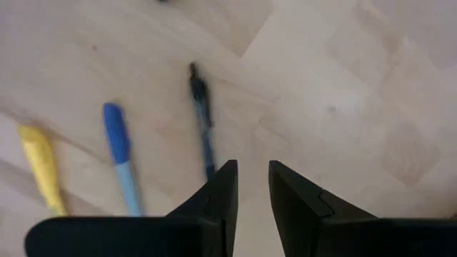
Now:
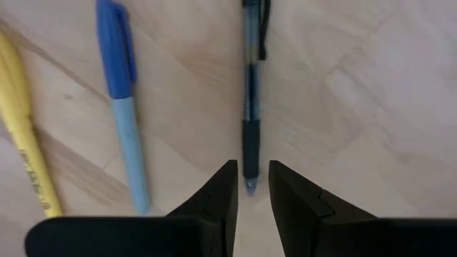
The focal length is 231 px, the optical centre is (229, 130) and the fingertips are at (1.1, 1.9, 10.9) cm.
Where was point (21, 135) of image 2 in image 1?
[53, 198]
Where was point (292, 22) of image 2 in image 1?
[225, 102]
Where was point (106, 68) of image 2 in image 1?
[112, 145]
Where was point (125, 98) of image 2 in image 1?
[124, 162]
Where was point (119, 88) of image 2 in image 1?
[121, 157]
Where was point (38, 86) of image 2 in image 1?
[63, 163]
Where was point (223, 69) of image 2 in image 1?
[187, 136]
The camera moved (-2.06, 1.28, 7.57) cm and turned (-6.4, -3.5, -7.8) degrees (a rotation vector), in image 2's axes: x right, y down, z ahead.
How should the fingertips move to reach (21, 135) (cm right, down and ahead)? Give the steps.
Same point in image 1: (53, 198)
Lens distortion: small
With the camera's turn undone = (53, 198) rotated by (6.4, 3.5, 7.8) degrees = (72, 147)
Parallax in x = 72 - 21 = 51 px
Pixels from centre = 72 - 229 = -157 px
Depth = (focal length * move right - pixels from centre * move ahead) / parallax = (231 * (-2.06) - (-157) * 7.57) / 51 = (-475.86 - (-1188.49)) / 51 = 712.63 / 51 = 14.0 cm
Right of the camera: about -12.8 cm
Down from the camera: about 0.4 cm
Offset = (right, down, depth) - fingertips = (-12.8, 0.4, 14.0) - (1.1, 1.9, 10.9) = (-13.9, -1.5, 3.1) cm
Between the fingers? no
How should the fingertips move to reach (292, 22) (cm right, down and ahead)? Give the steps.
Same point in image 1: (225, 102)
Lens distortion: small
With the camera's turn undone = (225, 102) rotated by (6.4, 3.5, 7.8) degrees = (245, 76)
Parallax in y = 76 - 22 = 54 px
Pixels from centre = 76 - 130 = -54 px
Depth = (focal length * move down - pixels from centre * move ahead) / parallax = (231 * 1.28 - (-54) * 7.57) / 54 = (295.68 - (-408.78)) / 54 = 704.46 / 54 = 13.0 cm
Right of the camera = (x - centre x) * depth / focal length = (292 - 229) * 13.0 / 231 = 3.5 cm
Down from the camera = (y - centre y) * depth / focal length = (22 - 130) * 13.0 / 231 = -6.1 cm
Offset = (right, down, depth) - fingertips = (3.5, -6.1, 13.0) - (1.1, 1.9, 10.9) = (2.4, -8.0, 2.1) cm
Between the fingers? no
